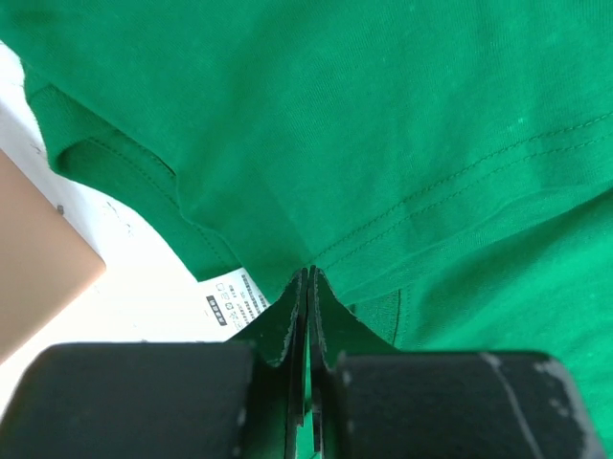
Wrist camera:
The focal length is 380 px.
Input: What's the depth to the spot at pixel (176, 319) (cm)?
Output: Roughly 18.1 cm.
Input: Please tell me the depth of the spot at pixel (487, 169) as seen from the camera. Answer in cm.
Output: Roughly 13.2 cm.
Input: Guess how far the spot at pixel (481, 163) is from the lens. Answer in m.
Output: Roughly 0.131 m.
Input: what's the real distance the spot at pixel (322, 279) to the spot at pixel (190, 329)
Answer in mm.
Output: Roughly 88 mm.
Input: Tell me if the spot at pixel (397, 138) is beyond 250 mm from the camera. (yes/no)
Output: No.
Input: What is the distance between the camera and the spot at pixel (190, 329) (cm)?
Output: Roughly 18.2 cm.
